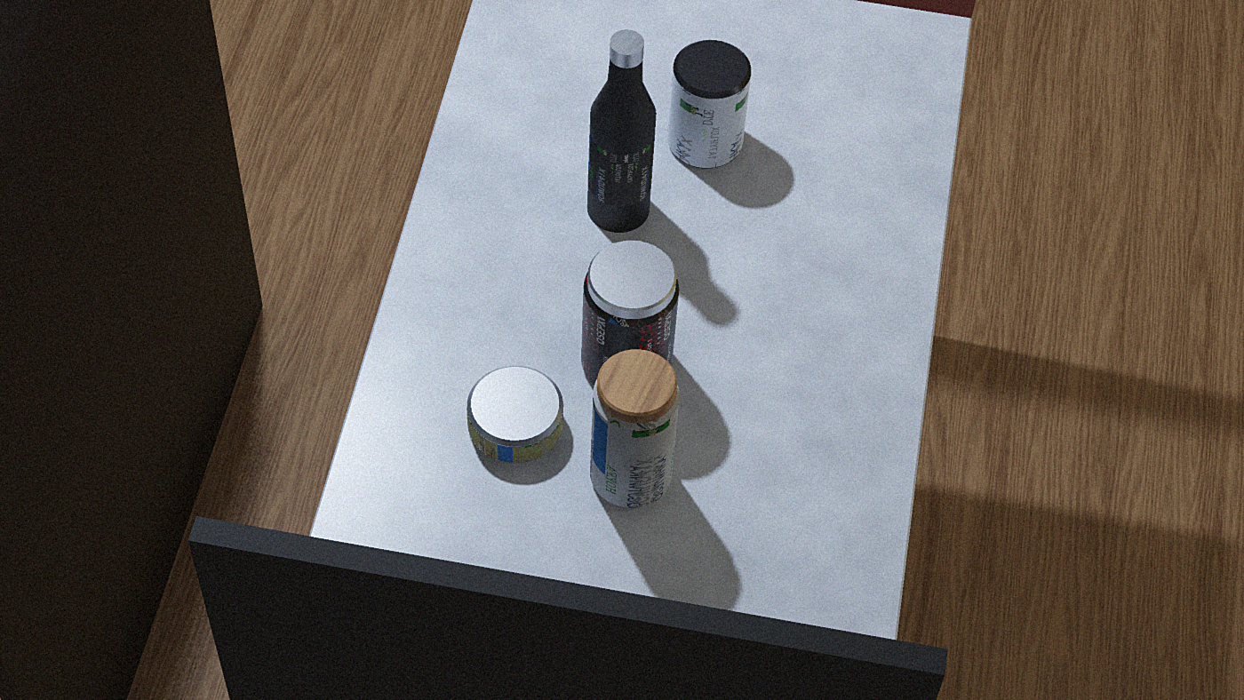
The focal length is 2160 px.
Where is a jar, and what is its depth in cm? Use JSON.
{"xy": [628, 304], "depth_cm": 183.6}
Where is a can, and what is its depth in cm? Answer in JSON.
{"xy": [514, 414], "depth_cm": 188.7}
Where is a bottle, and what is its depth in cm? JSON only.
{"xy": [621, 140], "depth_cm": 194.0}
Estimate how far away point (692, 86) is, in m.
2.012
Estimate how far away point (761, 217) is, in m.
2.067
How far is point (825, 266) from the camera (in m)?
2.036
